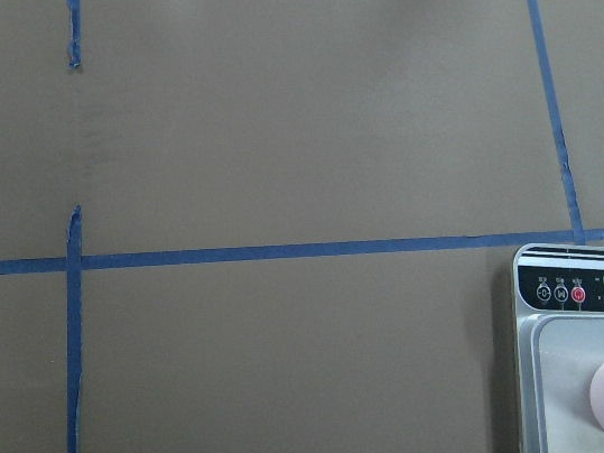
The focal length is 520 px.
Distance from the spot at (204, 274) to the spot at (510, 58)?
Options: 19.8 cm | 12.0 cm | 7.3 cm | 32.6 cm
32.6 cm
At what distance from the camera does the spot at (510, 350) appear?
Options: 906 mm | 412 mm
412 mm
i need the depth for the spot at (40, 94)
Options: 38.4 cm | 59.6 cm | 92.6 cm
38.4 cm
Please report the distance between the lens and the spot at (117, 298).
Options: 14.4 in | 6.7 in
14.4 in
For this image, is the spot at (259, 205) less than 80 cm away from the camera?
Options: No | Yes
Yes
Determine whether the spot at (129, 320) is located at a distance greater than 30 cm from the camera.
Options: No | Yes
Yes
